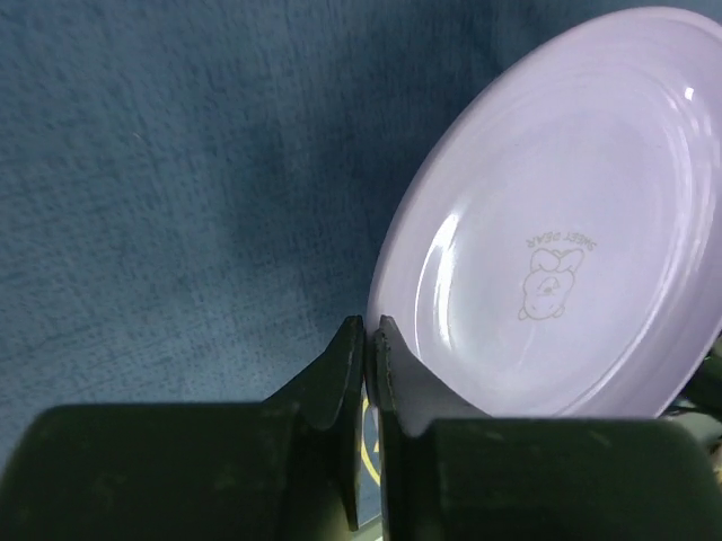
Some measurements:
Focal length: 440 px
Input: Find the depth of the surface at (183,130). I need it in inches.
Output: approx. 5.1 in
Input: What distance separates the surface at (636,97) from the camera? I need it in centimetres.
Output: approx. 15.7 cm
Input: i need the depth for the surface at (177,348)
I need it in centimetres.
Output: approx. 16.2 cm
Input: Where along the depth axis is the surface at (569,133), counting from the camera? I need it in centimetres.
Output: approx. 15.5 cm
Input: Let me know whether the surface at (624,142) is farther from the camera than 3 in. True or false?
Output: true
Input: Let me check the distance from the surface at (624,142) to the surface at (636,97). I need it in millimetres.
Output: approx. 17 mm
